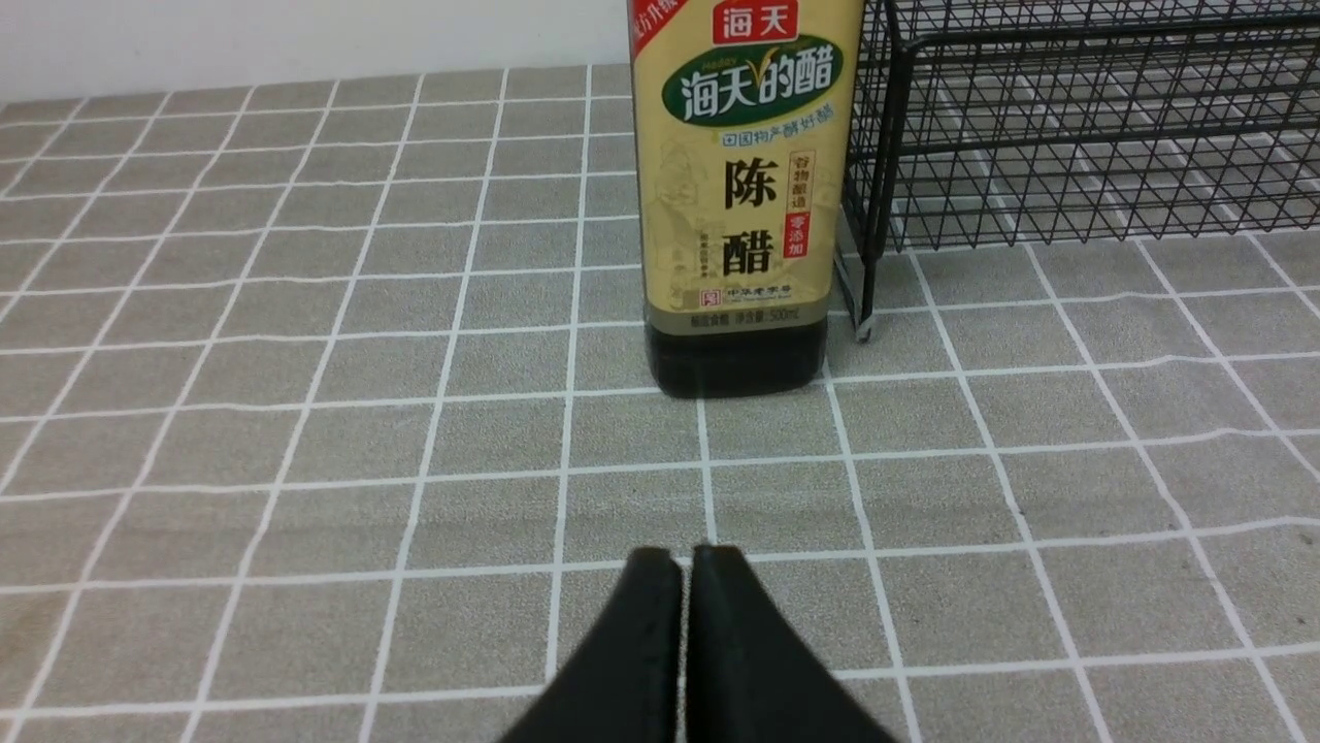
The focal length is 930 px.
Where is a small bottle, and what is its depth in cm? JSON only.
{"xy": [745, 63], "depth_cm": 24.8}
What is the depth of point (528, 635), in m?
0.267
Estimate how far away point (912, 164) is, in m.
0.463
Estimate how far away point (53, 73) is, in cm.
52.3
